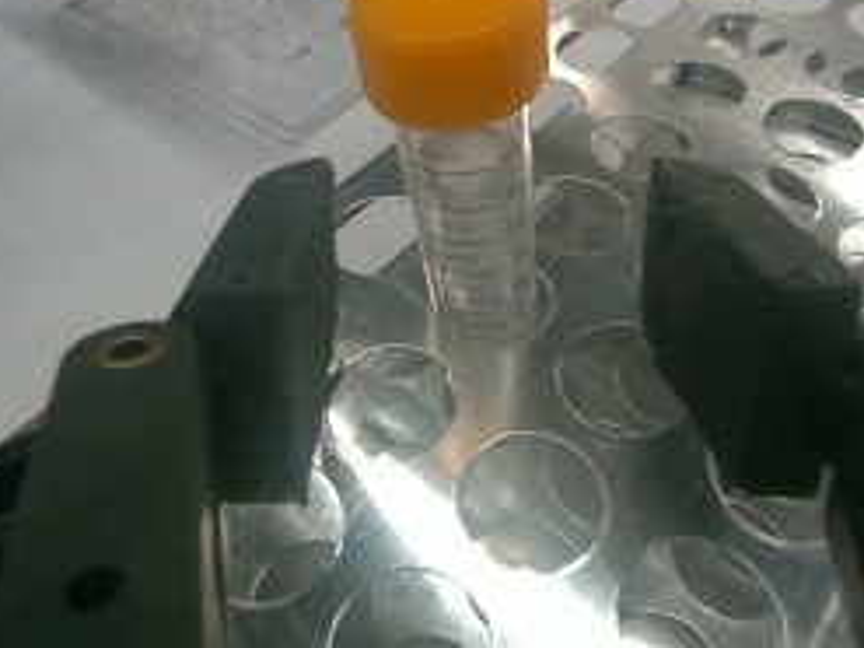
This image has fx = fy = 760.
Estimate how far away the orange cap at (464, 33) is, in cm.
7.7
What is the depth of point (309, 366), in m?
0.08
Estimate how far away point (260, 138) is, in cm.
26.8
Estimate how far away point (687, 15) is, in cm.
17.5
